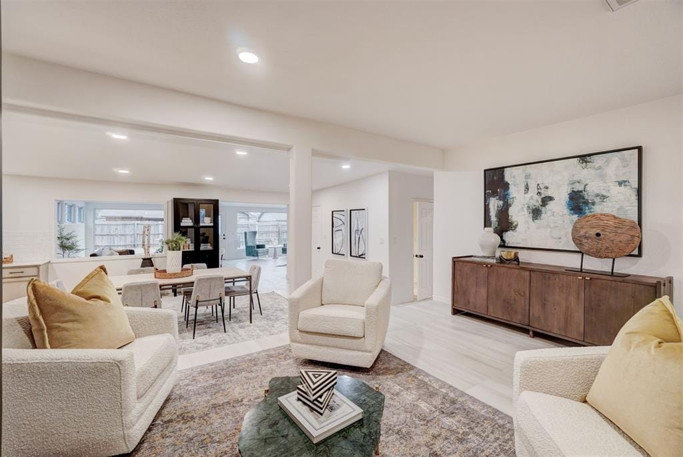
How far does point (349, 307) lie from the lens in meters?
3.17

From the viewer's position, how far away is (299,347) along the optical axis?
289 centimetres

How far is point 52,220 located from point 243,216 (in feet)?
22.7

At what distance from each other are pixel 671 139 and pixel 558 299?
1805mm

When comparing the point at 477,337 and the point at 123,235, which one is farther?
the point at 123,235

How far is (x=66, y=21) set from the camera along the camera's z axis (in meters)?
1.92

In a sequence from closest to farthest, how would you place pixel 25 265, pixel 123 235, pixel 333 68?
pixel 333 68 → pixel 25 265 → pixel 123 235

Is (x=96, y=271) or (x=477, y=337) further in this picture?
(x=477, y=337)

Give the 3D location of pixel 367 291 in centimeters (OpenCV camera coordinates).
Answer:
(27, 65, 325)

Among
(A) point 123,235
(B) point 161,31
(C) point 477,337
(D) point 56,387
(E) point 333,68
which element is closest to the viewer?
(D) point 56,387

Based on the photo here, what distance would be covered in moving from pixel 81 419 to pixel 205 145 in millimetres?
2762

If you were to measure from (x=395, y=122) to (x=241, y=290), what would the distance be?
9.73ft

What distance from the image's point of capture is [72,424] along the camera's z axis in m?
1.68

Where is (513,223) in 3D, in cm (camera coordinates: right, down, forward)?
(222, -7, 408)

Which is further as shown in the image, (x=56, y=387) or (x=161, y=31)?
(x=161, y=31)

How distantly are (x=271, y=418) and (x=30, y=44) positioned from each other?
113 inches

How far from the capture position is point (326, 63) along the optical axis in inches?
93.9

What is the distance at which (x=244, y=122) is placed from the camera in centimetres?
314

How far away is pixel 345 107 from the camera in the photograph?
319 centimetres

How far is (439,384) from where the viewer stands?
2.57 m

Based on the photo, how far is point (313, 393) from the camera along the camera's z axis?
1655 millimetres

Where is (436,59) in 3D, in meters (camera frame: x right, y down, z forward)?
(0.71, -1.26, 2.34)

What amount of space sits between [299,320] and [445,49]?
2466 mm
